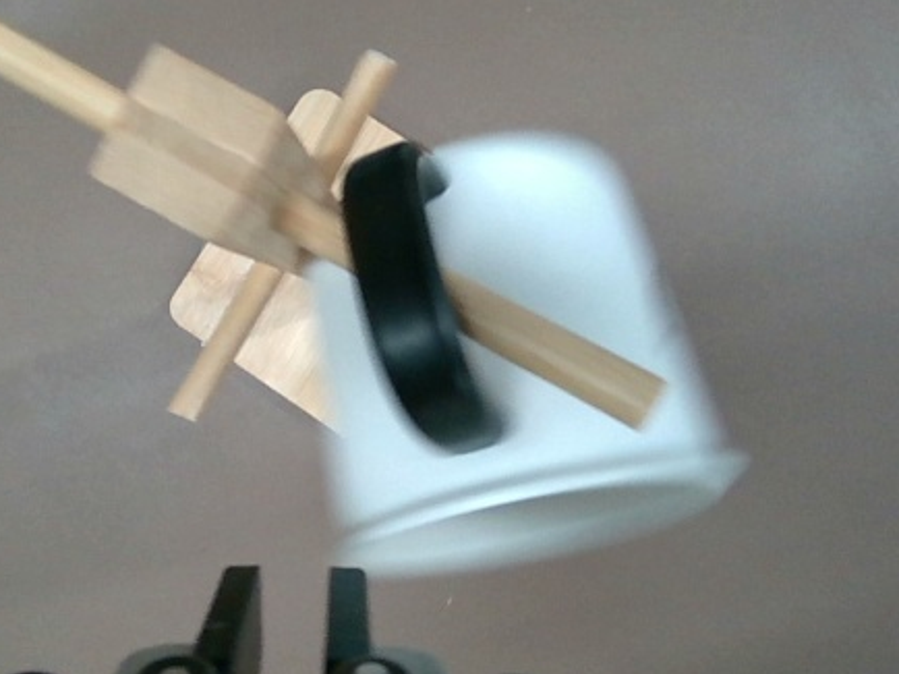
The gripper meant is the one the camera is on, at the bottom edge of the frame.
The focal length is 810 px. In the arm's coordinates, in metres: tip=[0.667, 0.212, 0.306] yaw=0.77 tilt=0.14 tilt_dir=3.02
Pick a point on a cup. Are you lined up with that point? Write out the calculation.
Cup: at (576, 247)
Going straight down, the gripper lands at: (374, 456)
Offset right in the image: about 0.061 m
Offset up in the image: about 0.082 m
Image right, in the arm's axes = (cos(yaw), sin(yaw)) = (cos(0.77), sin(0.77)) = (0.718, 0.696)
Image up, in the arm's axes = (-sin(yaw), cos(yaw)) = (-0.696, 0.718)
Move = offset right * image right + offset up * image up = 0.061 * (0.718, 0.696) + 0.082 * (-0.696, 0.718) = (-0.013, 0.101) m
New position = tip + move = (0.667, 0.212) + (-0.013, 0.101) = (0.654, 0.313) m
Distance to move = sqrt((-0.013)^2 + 0.101^2) = 0.102 m
Lined up (within 0.02 m)? 0.102 >= 0.02, so no
